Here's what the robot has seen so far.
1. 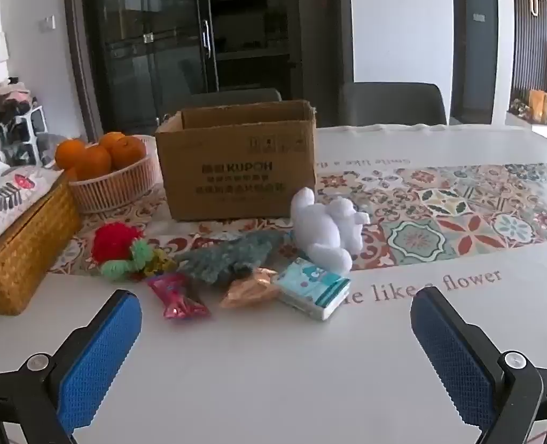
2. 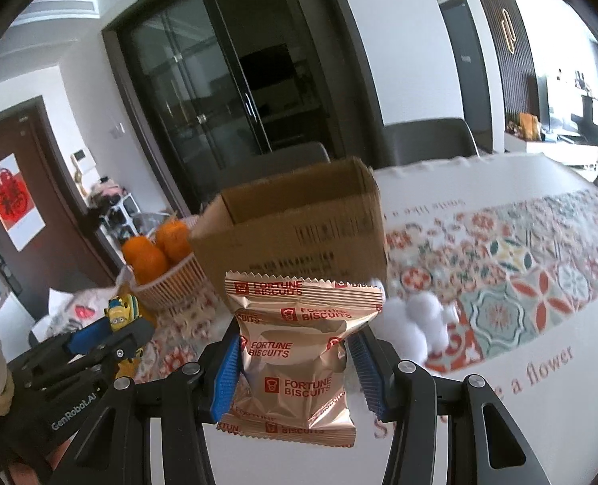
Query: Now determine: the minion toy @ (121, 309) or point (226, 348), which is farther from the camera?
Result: The minion toy @ (121, 309)
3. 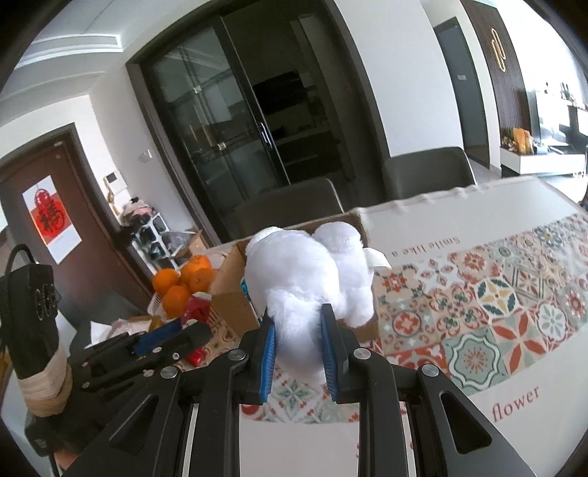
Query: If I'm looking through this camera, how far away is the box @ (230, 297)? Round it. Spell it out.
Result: Twenty-nine centimetres
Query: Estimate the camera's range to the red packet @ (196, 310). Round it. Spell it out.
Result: Seventeen centimetres
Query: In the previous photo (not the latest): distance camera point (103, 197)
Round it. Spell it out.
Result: One hundred thirty-seven centimetres
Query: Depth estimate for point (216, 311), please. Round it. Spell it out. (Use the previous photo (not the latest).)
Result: Thirty-nine centimetres
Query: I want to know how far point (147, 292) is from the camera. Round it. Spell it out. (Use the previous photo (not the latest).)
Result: Thirty-nine centimetres
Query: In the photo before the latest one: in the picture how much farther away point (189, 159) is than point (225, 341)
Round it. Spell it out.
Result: One hundred forty-nine centimetres
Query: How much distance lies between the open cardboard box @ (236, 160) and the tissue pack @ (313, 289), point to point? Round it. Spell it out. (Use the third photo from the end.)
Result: Twenty-two centimetres
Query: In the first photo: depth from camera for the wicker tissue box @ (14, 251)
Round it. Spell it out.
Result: Thirty-five centimetres
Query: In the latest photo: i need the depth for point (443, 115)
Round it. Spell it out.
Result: One hundred five centimetres
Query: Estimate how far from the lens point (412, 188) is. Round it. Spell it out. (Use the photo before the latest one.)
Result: Fifty-four centimetres
